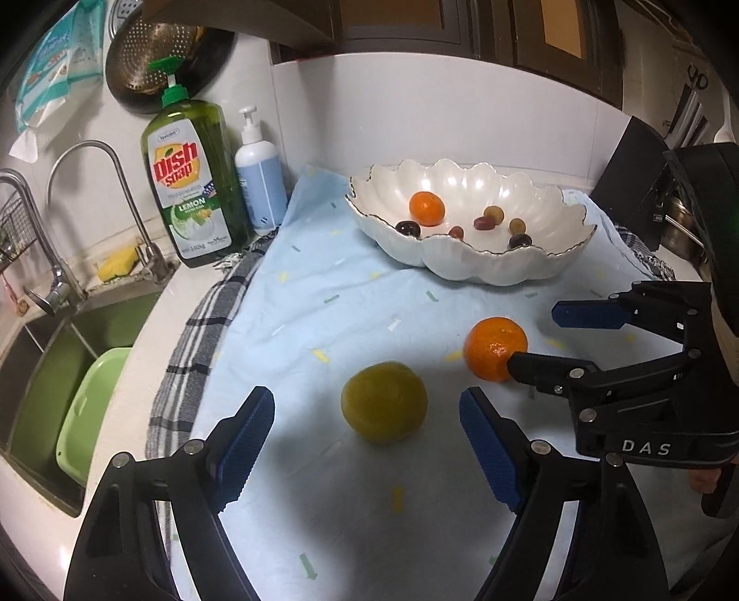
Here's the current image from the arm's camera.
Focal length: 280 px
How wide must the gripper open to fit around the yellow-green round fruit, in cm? roughly 4.5 cm
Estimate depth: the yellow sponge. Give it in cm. roughly 37.2 cm
